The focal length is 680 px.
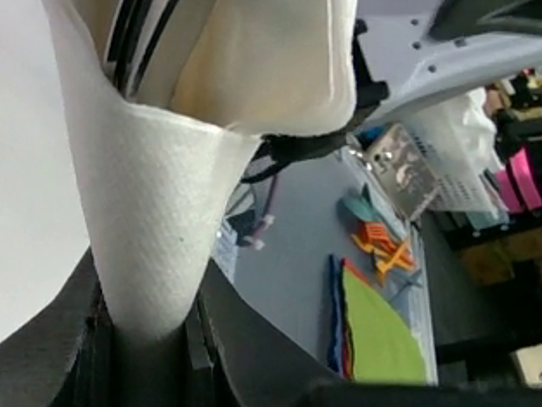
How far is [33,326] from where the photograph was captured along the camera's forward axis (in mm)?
92

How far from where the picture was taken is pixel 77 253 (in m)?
0.384

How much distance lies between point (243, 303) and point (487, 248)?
5272 mm

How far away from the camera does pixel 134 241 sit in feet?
0.307

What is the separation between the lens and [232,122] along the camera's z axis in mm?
93

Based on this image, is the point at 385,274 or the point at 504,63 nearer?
the point at 504,63

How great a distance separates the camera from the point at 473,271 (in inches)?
206.19

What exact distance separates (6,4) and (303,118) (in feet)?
1.176

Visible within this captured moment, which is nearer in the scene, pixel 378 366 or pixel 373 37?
pixel 373 37

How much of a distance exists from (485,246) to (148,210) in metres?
5.285

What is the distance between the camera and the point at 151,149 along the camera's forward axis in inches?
3.39

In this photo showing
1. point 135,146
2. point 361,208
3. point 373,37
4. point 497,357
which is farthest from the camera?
point 497,357

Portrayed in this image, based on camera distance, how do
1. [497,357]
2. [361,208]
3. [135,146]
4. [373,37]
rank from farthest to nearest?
1. [497,357]
2. [361,208]
3. [373,37]
4. [135,146]

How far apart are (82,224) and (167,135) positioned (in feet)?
1.069

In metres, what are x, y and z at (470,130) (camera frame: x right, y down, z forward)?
(0.286, -0.107, 1.045)

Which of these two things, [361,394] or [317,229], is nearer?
[361,394]

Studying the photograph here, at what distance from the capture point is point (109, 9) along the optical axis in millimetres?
85

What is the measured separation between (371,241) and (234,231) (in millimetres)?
304

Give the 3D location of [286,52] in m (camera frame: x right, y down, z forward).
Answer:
(0.002, -0.020, 0.090)

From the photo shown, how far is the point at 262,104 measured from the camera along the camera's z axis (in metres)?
0.093

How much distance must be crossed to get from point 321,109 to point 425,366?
814mm

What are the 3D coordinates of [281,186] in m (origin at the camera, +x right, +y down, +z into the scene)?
(0.009, -0.017, 0.682)

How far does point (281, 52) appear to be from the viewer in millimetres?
90
